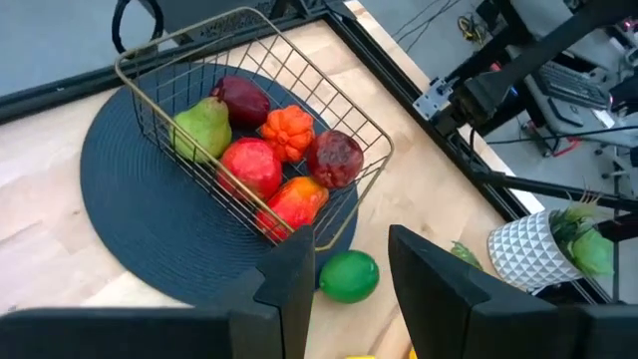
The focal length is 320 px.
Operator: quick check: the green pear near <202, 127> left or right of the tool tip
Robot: left
